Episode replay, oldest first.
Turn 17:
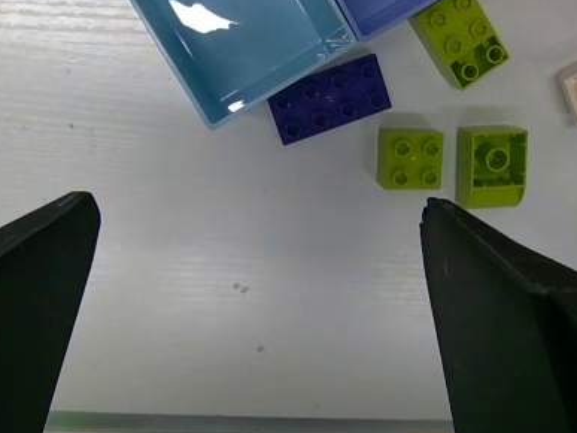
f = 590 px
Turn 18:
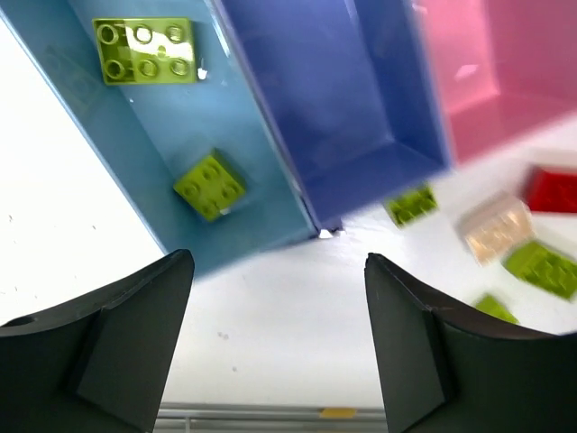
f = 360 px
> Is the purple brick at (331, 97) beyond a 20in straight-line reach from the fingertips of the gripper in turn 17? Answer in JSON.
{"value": false}
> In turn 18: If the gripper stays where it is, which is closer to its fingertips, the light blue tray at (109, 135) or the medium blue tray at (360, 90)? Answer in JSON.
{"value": "light blue tray"}
